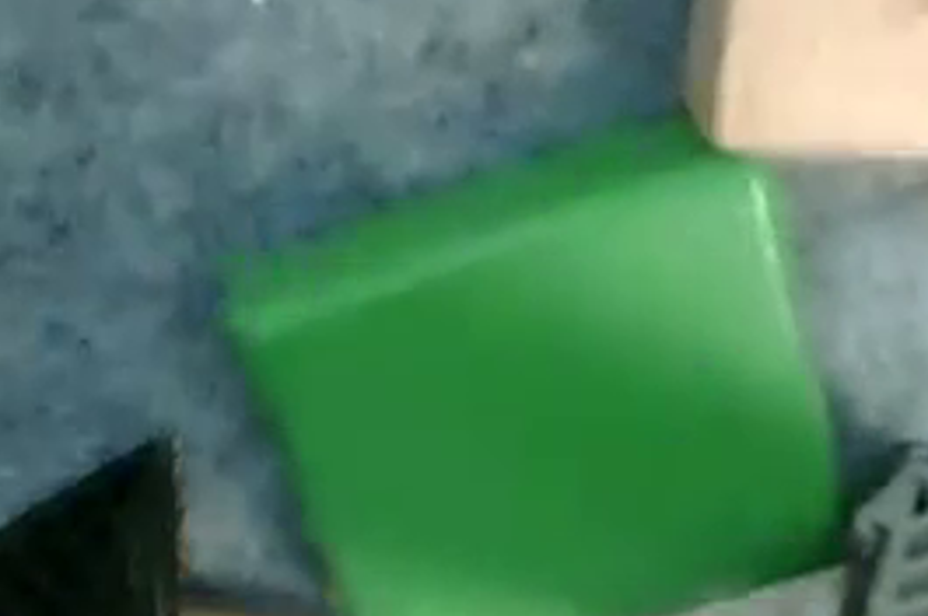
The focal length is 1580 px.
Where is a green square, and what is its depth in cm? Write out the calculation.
Position in the image: (537, 383)
Endpoints: (299, 486), (795, 325)
Size in pixels = √((795 - 299)² + (486 - 325)²) = 521 px
Actual size ≈ 3.5 cm
Distance from the camera = focal length · actual size / size in pixels = 1580 · 3.5 / 521 = 10.6 cm
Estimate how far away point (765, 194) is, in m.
0.10
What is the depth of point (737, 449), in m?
0.11
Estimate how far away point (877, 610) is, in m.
0.10
